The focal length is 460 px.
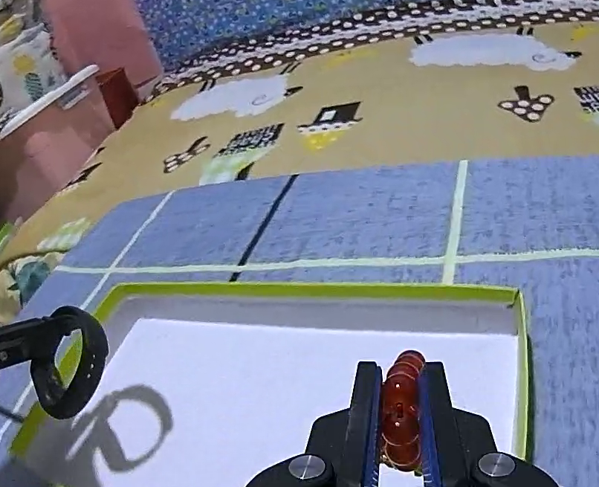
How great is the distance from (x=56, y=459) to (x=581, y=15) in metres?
1.253

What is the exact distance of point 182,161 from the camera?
29.58 inches

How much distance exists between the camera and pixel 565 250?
246 millimetres

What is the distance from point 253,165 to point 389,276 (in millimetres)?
401

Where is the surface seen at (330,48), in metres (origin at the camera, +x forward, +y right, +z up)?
(1.077, 0.061, 0.488)

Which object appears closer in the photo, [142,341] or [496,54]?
[142,341]

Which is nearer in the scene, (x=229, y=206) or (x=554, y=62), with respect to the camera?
(x=229, y=206)

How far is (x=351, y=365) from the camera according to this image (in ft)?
0.788

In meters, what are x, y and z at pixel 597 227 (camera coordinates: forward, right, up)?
(0.248, 0.189, 0.012)

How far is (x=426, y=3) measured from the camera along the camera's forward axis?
115.5 cm

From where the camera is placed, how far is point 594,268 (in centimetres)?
22.6

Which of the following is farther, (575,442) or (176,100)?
(176,100)

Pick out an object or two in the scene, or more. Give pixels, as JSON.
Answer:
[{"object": "red bead bracelet", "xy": [402, 410]}]

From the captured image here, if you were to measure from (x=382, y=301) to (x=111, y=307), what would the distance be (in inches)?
8.05

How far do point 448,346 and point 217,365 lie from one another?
0.456 feet

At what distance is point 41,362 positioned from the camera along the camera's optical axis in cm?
22.3

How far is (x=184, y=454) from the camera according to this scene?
0.748 ft

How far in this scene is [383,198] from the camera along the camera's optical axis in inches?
13.82
